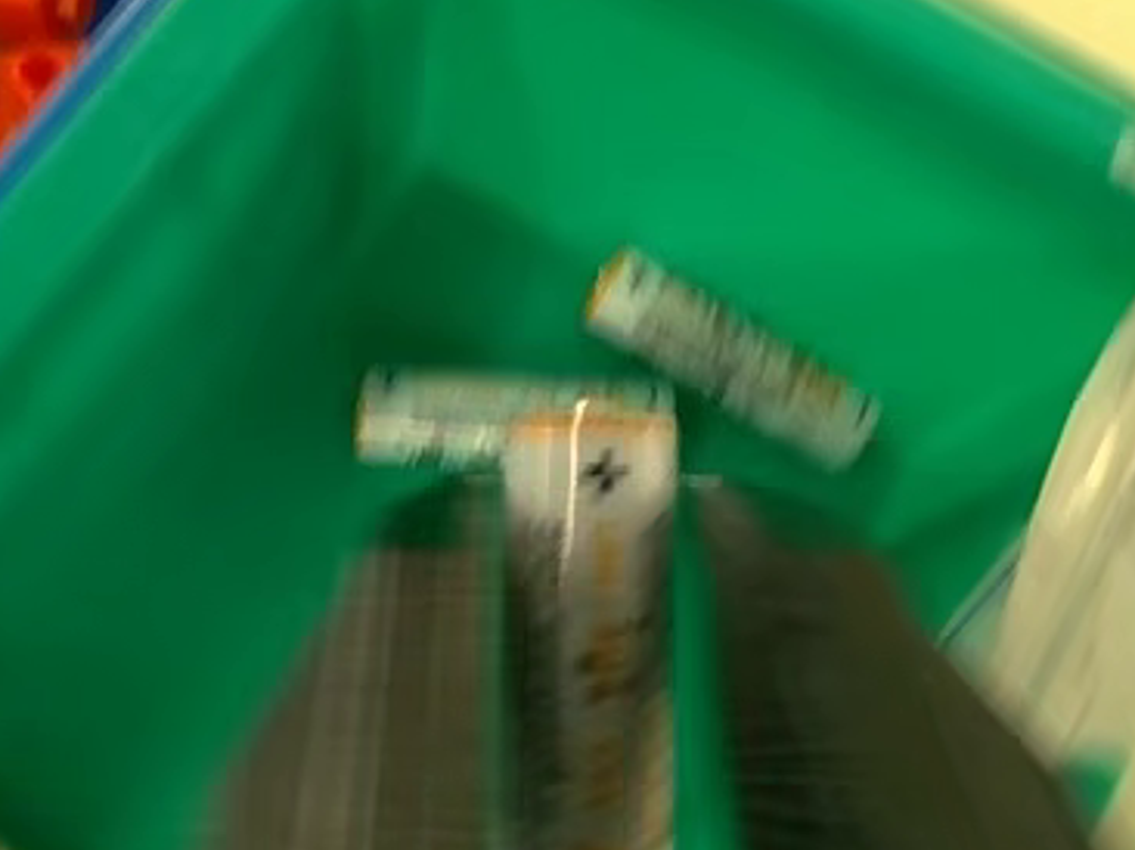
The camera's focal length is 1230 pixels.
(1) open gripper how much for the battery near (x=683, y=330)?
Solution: 1.4 centimetres
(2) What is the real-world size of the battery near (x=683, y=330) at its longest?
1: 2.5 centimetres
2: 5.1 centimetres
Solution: 2
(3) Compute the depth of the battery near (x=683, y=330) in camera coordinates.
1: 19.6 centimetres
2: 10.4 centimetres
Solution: 1
